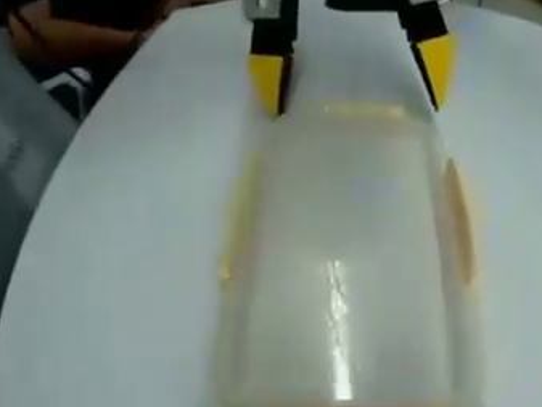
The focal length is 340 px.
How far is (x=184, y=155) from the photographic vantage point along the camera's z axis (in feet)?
0.723

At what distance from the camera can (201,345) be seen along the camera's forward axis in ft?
0.460

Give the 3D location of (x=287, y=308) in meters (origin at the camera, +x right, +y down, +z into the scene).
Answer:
(0.006, 0.045, 0.144)

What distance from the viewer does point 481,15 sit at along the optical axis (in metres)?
0.374

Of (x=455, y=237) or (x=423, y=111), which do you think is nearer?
(x=455, y=237)

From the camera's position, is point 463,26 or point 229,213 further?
point 463,26

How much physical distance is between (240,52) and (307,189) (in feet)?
0.637

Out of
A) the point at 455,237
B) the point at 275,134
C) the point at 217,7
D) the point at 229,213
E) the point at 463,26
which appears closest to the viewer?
the point at 455,237

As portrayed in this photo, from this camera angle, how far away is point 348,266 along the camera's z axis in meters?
0.152

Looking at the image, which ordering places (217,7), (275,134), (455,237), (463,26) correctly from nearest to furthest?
(455,237) < (275,134) < (463,26) < (217,7)

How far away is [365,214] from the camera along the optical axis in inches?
6.66

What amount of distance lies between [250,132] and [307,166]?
0.172 feet

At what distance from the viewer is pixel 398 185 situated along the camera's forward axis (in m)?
0.179

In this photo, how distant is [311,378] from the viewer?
12.3 centimetres

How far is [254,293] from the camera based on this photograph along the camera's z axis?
0.151 m

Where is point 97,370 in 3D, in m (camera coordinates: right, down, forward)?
(-0.091, 0.075, 0.139)

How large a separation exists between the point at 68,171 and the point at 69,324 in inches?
5.17

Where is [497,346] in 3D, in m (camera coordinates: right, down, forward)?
(0.099, 0.062, 0.116)

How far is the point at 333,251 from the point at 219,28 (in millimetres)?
325

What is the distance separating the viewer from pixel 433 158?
190 millimetres

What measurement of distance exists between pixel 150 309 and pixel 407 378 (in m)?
0.123

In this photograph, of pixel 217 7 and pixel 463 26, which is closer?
pixel 463 26
